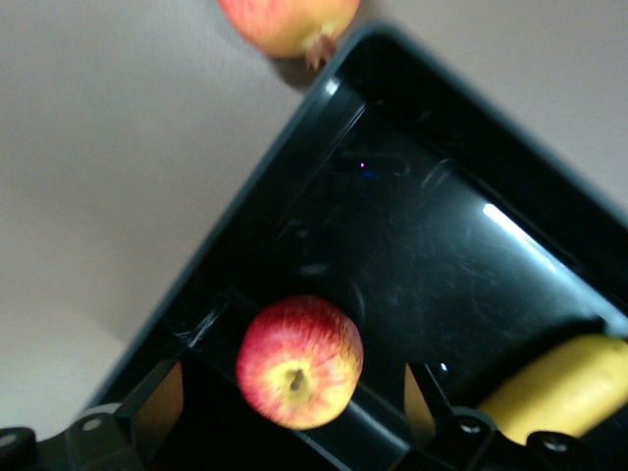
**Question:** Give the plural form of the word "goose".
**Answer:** The plural of "goose" is "geese".

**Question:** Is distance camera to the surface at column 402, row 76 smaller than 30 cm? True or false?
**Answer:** True.

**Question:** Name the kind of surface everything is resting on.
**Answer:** A plain, light grey surface

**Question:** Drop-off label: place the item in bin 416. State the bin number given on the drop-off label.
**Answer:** The item should go in bin 416.

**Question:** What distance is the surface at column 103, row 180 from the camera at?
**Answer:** 27 cm.

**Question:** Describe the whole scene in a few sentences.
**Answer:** A glossy black tray sits at an angle on a plain, pale surface, with a red and yellow apple and a long yellow item inside it. Another reddish-yellow fruit, which looks like a pomegranate, lies outside the tray near the top edge. Dark gripper fingers reach in from the bottom of the view.

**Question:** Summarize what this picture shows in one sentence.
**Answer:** A robot's gripper is positioned over a black tray holding an apple and a yellow item, with another fruit lying outside the tray.

